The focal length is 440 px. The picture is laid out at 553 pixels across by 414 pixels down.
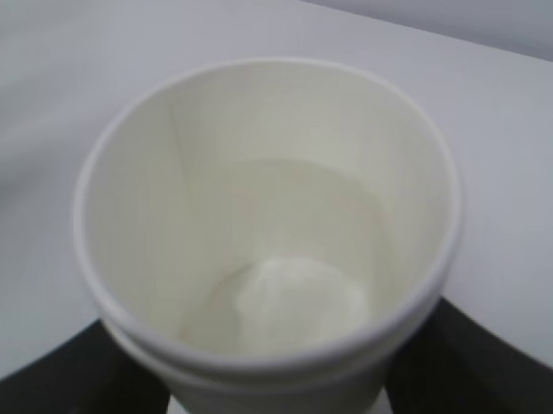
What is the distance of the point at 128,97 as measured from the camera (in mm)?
298

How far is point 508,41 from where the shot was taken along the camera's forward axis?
0.353m

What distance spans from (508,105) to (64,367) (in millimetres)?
285

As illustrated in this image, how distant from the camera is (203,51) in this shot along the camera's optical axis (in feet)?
1.154

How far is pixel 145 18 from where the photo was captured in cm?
41.6

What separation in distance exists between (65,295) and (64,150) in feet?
0.354

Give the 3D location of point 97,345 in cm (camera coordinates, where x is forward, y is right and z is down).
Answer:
(8.1, -3.2, 2.5)

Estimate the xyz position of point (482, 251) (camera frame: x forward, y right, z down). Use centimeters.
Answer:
(18.8, 8.7, 1.9)

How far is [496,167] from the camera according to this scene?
0.758ft

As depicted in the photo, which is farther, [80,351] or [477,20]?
[477,20]

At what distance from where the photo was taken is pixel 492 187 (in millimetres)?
219

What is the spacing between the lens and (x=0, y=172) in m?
0.237

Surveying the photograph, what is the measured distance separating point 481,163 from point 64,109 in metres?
0.253

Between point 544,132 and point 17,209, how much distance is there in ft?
0.927

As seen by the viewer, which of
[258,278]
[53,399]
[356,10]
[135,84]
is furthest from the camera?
[356,10]

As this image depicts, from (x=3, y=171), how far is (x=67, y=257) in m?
0.084

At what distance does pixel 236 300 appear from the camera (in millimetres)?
149

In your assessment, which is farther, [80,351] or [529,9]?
[529,9]

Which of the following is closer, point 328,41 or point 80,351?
point 80,351

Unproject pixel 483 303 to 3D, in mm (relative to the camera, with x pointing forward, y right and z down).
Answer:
(168, 78, 36)

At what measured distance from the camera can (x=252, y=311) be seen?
148 mm

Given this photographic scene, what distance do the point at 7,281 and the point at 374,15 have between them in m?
0.365

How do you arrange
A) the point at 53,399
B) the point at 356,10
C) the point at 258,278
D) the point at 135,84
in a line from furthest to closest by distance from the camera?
the point at 356,10 → the point at 135,84 → the point at 258,278 → the point at 53,399
